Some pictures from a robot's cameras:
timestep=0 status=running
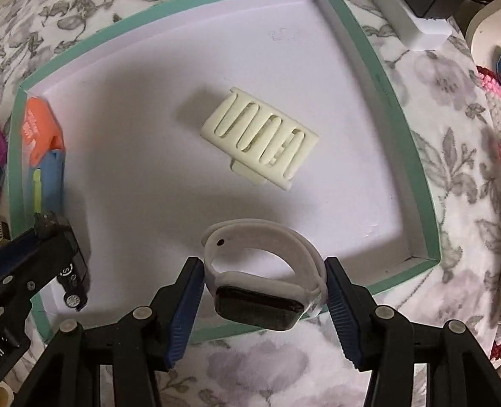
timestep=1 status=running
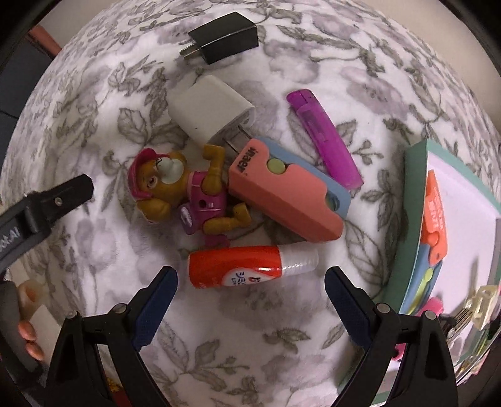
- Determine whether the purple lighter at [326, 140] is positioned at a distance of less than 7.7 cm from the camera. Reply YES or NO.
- NO
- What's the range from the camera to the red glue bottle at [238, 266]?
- 9.9 cm
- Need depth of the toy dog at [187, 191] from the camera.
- 10.0 cm
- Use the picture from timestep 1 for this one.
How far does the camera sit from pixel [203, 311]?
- 12.1 cm
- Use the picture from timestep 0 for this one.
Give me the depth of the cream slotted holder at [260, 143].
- 11.6 cm
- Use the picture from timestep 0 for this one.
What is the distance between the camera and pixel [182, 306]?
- 8.6 cm
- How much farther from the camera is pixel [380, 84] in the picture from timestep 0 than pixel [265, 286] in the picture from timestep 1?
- 2.3 cm
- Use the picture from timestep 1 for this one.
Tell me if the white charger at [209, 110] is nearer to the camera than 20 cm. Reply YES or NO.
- YES
